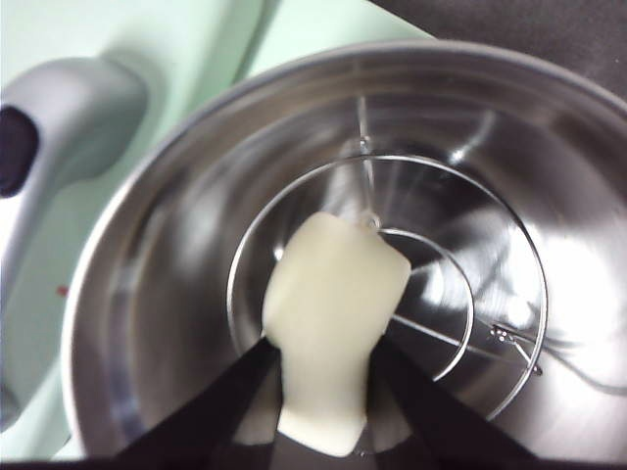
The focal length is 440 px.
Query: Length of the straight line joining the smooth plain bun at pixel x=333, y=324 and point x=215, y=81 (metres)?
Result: 0.090 m.
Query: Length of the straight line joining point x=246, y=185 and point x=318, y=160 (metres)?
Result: 0.028 m.
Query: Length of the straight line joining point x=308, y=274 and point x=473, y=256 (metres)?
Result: 0.078 m.
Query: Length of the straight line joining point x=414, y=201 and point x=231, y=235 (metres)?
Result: 0.069 m.
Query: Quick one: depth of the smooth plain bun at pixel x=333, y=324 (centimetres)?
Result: 11.2 cm.
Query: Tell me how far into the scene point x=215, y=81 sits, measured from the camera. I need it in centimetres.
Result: 14.7 cm.
